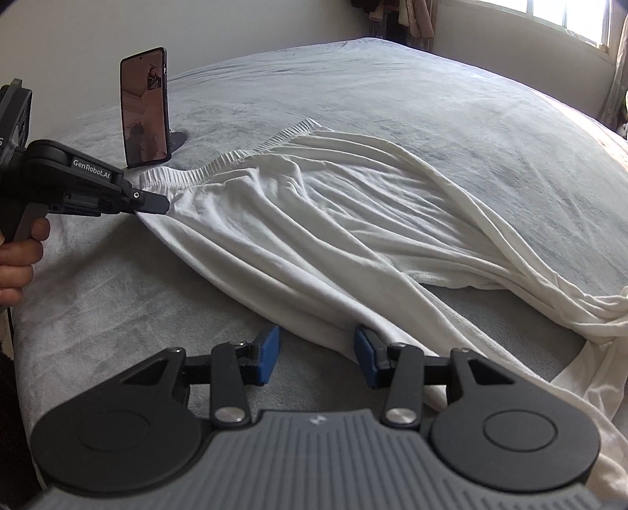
Operator: Where along the depth axis is the white trousers seen at (314,220), counting from the camera?
Robot: 22 cm
Operator: camera to the spot at pixel (149,118) distance pls
Robot: 31 cm
Operator: the propped phone seen at (145,106) further than 17 cm from cam
Answer yes or no.
Robot: yes
Operator: depth from camera for the grey bed seen at (432,98)
Robot: 50 cm
Operator: Find the distance between the grey bed seen at (432,98) and the propped phone seen at (145,106).
Robot: 52 cm
